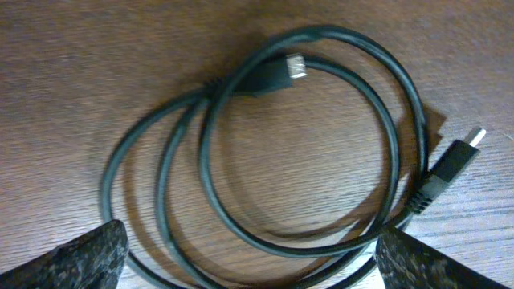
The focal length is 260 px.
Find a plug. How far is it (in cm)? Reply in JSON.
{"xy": [459, 155], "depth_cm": 13.2}
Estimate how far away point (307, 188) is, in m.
0.150
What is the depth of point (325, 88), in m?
0.135
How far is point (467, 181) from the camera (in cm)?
15.6
